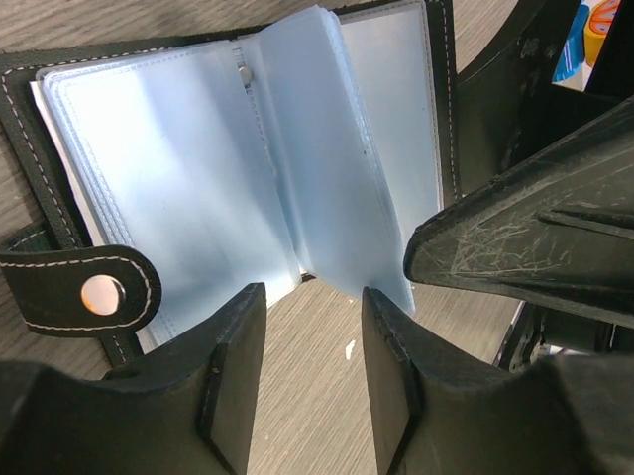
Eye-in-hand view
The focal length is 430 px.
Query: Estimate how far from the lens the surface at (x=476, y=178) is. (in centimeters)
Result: 18.3
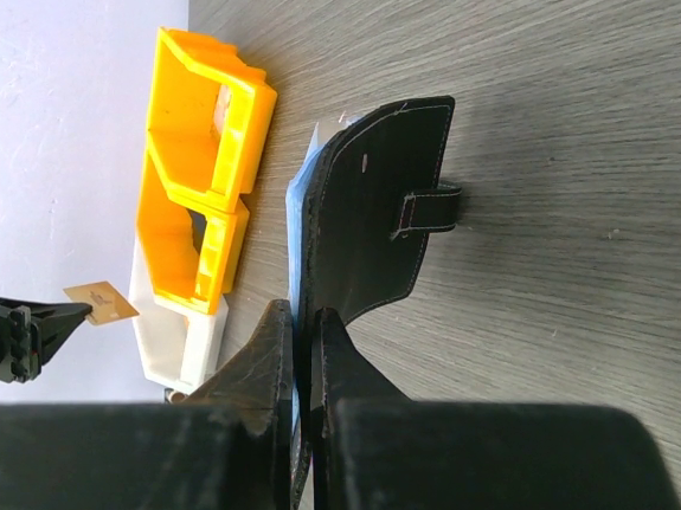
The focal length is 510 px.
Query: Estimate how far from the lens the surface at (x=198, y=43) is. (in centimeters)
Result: 49.6
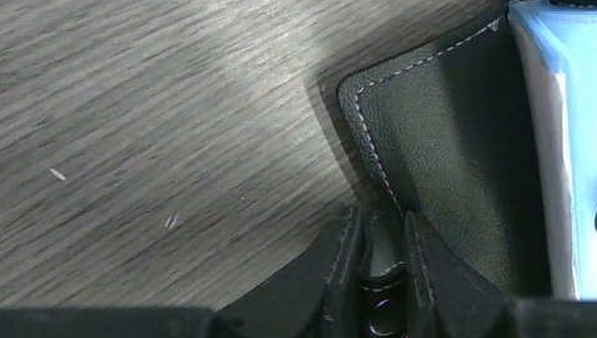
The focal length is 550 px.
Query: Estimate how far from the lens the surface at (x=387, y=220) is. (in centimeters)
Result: 14.6
